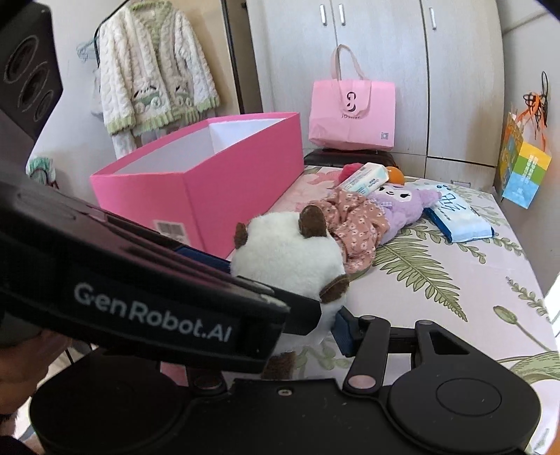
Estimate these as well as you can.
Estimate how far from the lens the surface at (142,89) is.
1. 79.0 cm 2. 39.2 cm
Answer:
1
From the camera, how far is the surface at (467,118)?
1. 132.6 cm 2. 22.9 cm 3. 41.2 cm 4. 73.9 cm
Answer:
4
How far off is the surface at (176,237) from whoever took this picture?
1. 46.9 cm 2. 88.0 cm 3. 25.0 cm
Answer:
3
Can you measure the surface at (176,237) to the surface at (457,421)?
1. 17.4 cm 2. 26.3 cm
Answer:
2
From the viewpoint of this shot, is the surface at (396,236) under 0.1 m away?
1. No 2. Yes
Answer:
1
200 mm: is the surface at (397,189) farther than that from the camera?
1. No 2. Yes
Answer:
2
